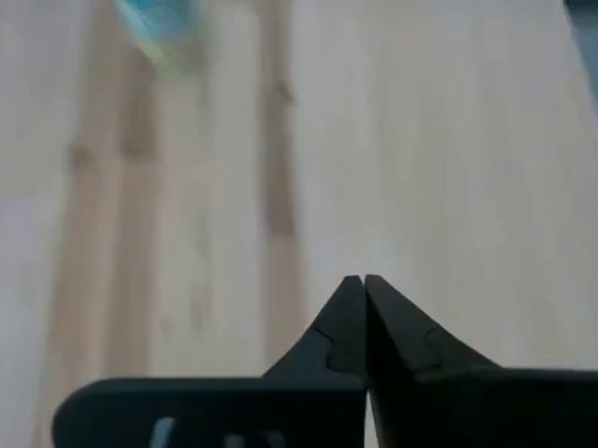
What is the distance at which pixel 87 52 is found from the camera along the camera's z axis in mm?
418

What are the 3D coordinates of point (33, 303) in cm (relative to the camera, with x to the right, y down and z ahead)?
(-21.9, 6.5, 33.7)

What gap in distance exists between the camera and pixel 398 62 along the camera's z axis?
438mm

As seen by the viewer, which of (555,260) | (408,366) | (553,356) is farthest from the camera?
(555,260)

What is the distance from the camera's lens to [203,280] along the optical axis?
35.1 cm

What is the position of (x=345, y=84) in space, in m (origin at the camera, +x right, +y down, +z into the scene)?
(0.051, -0.150, 0.426)

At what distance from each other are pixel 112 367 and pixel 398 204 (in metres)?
0.286

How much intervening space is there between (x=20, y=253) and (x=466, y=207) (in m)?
0.407

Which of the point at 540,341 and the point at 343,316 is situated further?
the point at 540,341

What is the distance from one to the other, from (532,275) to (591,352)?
8.4 cm

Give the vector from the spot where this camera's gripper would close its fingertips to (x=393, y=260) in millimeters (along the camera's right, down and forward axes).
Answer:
(72, 15, 258)

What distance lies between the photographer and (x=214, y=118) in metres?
0.403

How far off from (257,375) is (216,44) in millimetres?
338

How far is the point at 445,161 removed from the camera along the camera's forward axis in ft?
1.321

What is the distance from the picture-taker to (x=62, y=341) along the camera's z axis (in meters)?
0.329

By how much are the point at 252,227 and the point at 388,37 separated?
270 mm

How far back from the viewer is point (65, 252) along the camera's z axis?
352mm

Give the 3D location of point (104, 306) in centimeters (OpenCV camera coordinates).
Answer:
(-16.2, 6.9, 33.9)

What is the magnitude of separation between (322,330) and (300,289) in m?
0.285

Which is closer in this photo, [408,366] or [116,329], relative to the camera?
[408,366]

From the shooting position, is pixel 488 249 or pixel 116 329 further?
pixel 488 249

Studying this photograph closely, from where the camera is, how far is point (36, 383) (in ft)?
1.042

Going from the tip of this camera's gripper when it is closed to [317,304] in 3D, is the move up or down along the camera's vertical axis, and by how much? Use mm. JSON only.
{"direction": "down", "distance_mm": 51}

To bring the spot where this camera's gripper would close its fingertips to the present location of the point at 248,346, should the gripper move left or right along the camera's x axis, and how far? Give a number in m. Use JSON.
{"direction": "left", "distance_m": 0.058}

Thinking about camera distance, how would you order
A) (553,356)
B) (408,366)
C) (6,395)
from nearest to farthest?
1. (408,366)
2. (6,395)
3. (553,356)

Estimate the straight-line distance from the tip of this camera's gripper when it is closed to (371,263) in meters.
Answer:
0.262

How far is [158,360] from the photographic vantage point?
1.077ft
